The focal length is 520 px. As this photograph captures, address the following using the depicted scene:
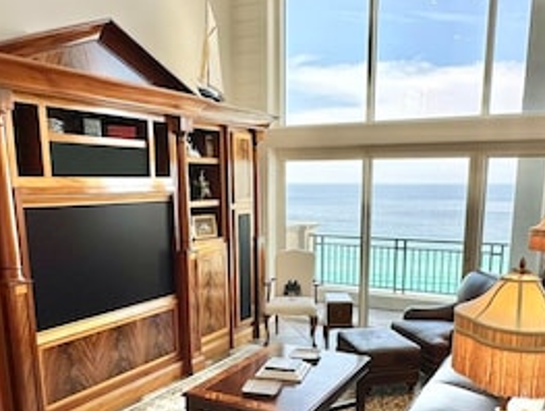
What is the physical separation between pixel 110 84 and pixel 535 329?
298 centimetres

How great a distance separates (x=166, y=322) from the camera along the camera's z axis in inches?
160

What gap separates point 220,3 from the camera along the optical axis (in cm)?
586

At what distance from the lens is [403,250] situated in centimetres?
583

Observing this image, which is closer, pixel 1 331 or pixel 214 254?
pixel 1 331

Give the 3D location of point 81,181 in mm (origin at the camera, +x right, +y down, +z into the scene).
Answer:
(-1180, -112, 3360)

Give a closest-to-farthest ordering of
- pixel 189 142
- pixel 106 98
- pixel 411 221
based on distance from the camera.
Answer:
pixel 106 98 < pixel 189 142 < pixel 411 221

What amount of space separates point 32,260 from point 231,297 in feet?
6.90

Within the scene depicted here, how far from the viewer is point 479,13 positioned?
489cm

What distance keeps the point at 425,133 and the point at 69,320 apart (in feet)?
11.4

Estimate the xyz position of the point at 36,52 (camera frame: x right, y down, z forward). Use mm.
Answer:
(-1344, -826, 3227)

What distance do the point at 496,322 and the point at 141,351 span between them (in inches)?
124

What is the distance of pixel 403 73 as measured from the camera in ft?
17.0

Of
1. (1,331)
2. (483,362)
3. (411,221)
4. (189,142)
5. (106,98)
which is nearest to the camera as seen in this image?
(483,362)

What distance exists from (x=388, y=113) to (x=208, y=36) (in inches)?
71.1

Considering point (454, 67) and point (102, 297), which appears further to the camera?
point (454, 67)

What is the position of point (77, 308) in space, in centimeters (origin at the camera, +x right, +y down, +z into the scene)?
(-125, 68, 333)

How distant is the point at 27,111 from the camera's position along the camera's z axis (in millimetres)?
3189

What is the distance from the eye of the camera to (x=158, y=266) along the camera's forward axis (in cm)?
397

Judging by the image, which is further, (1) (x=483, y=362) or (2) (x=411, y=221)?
(2) (x=411, y=221)

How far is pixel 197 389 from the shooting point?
284cm

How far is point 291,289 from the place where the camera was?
5.16 metres

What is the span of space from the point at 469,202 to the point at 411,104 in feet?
3.52
